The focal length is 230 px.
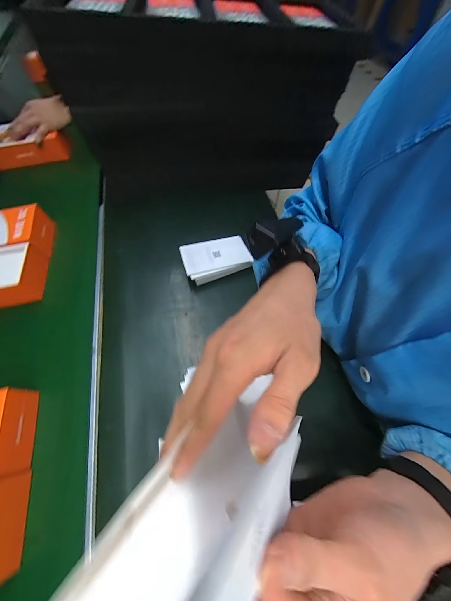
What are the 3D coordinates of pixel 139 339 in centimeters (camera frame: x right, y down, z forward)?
(-14.9, 6.7, 39.3)

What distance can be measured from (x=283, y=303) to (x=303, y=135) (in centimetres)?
49.2

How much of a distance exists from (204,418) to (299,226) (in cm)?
20.8

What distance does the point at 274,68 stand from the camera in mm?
390

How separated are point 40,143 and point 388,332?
86.0 cm

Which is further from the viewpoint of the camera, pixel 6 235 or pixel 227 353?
pixel 6 235

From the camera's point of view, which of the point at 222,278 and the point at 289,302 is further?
the point at 222,278

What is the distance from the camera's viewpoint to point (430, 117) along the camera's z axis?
164 mm

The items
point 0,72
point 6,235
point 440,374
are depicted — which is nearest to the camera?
point 440,374

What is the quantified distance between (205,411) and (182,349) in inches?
9.19

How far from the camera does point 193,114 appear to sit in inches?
16.18

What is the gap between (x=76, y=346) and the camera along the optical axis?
2.059 feet

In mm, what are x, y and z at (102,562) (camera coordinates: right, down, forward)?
(-68, 145, 126)

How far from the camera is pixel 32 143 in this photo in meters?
0.586

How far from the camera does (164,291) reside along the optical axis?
0.427m

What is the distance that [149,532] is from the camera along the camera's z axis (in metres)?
0.143

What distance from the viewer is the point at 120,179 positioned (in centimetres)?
48.2

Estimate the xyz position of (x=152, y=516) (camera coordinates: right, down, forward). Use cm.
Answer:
(-4.8, 14.1, 14.8)

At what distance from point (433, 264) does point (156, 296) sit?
0.381 metres

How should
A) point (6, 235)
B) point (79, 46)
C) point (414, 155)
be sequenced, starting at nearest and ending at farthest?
point (414, 155) → point (79, 46) → point (6, 235)

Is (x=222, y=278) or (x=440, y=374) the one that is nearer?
(x=440, y=374)

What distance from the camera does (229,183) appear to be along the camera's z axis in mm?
557

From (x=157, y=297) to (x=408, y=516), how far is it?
0.395 metres
